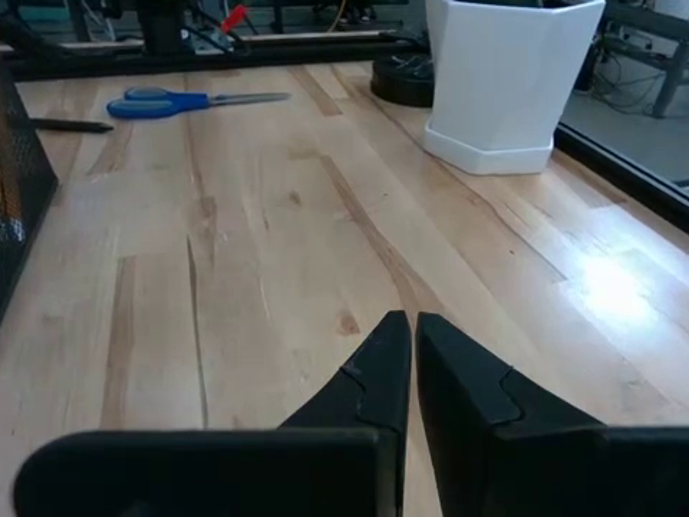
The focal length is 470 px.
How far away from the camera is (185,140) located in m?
0.46

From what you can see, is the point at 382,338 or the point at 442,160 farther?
the point at 442,160

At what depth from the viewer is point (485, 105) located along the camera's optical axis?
0.38 meters

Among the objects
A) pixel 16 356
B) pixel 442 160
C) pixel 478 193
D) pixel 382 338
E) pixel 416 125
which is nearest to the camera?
pixel 382 338

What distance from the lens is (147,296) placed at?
0.28 metres

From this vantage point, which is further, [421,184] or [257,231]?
[421,184]

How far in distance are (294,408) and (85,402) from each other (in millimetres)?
98

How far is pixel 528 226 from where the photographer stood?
343mm

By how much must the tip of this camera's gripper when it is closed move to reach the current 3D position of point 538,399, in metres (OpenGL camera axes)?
(0.009, -0.002, 0.045)

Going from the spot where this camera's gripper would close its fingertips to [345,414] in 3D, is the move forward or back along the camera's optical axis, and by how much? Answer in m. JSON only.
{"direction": "back", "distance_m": 0.047}

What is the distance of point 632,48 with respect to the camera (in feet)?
9.29

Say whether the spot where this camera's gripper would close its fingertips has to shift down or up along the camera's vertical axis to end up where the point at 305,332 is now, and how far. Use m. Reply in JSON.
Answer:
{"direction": "down", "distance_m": 0.023}

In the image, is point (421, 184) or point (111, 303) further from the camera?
point (421, 184)

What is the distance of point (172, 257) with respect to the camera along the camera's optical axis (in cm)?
31.4

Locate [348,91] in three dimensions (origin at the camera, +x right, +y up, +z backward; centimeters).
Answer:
(0.5, 21.0, -58.5)

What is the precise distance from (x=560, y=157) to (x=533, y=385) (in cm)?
43.1

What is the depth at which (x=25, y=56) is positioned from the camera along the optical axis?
0.61 m

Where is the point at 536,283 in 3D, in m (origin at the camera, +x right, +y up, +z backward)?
(0.123, -0.016, -0.291)

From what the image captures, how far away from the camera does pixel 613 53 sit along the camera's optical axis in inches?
116.42

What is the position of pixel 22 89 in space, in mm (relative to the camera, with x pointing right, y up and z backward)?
(-381, 200, -575)

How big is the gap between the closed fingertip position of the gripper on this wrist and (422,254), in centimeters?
21.1

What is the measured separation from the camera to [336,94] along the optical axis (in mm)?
575

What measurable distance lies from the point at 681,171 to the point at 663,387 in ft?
7.29

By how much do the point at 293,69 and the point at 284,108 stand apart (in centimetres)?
15.3

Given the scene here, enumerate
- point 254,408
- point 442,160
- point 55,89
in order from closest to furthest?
point 254,408 → point 442,160 → point 55,89

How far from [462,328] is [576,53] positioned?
247 millimetres

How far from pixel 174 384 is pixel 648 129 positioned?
277.7 centimetres
